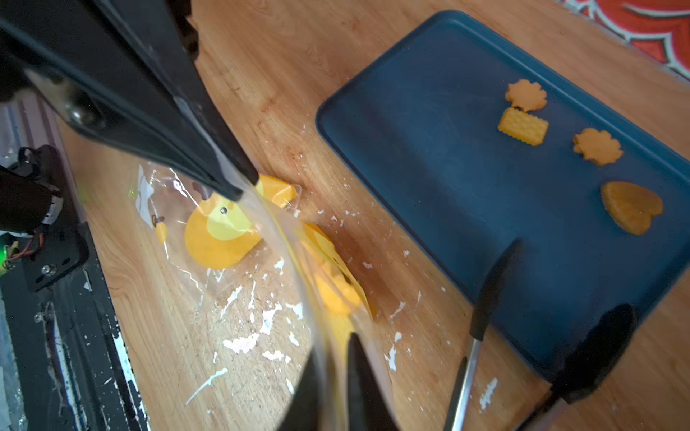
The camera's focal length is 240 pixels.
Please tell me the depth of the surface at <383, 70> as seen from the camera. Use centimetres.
In camera coordinates, the surface at <383, 70> has a depth of 34.3 centimetres.
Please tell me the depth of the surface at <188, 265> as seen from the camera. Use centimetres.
In camera coordinates, the surface at <188, 265> has a depth of 29.1 centimetres.
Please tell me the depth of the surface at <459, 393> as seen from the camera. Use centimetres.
In camera coordinates, the surface at <459, 393> has a depth of 20.9 centimetres.
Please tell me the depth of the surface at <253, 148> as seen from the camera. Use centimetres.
In camera coordinates, the surface at <253, 148> has a depth of 33.1 centimetres.
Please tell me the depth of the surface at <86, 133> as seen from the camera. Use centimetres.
In camera coordinates, the surface at <86, 133> has a depth of 10.2 centimetres.
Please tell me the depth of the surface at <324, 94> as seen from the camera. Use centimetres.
In camera coordinates, the surface at <324, 94> has a depth of 34.7 centimetres.
